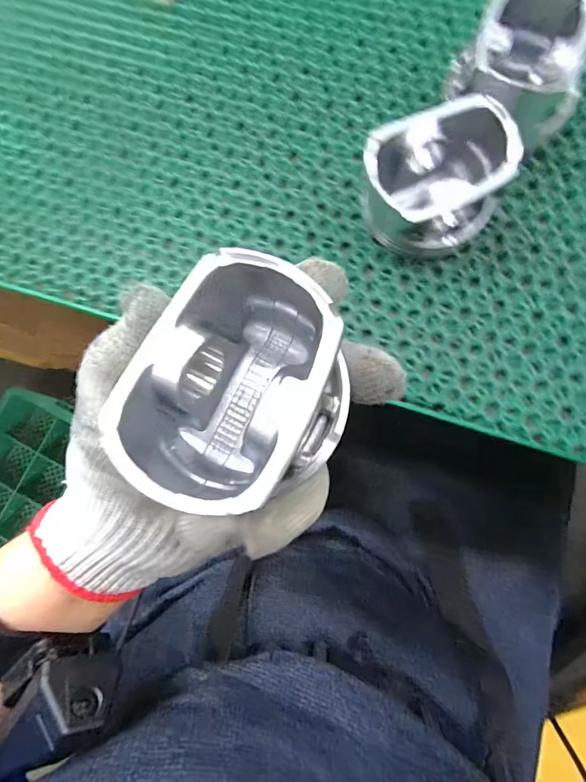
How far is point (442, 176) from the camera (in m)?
0.21
